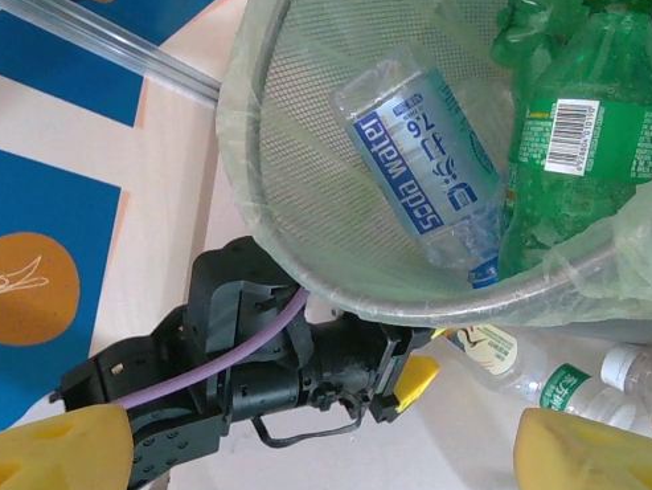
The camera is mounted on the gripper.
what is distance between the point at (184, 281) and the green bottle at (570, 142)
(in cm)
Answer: roughly 78.5cm
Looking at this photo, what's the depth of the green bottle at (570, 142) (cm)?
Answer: Maybe 22.3cm.
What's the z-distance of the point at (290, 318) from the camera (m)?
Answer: Somewhere near 0.305m.
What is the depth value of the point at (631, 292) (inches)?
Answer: I'd say 5.7in.
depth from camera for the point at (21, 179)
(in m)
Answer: It's 0.743m away.
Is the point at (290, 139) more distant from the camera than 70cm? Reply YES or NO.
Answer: NO
